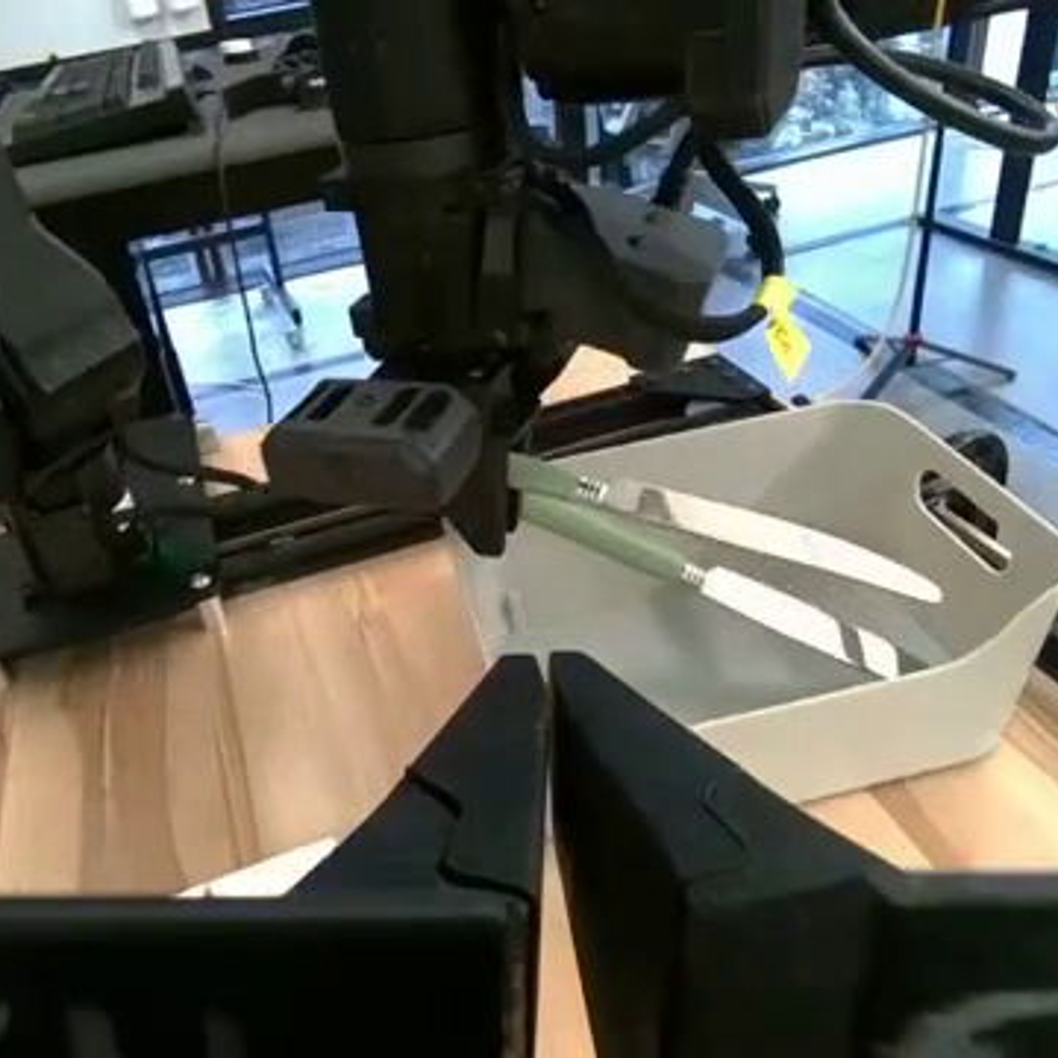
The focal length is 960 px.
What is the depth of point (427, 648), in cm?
43.6
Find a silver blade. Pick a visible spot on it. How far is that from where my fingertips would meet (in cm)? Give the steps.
Where the fingertips would meet: pixel (544, 692), depth ≈ 10.9 cm
Silver blade: pixel (750, 530), depth ≈ 35.9 cm
Forward = object depth - fingertip depth = 35.9 - 10.9 = 25.0 cm
Right of the fingertips ≈ 10.2 cm
Down from the fingertips ≈ -1.8 cm
Total distance = sqrt(forward^2 + right^2 + down^2) = sqrt(25.0^2 + 10.2^2 + (-1.8)^2) = 27.1 cm
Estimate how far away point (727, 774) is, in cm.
7.3
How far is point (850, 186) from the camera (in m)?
3.559
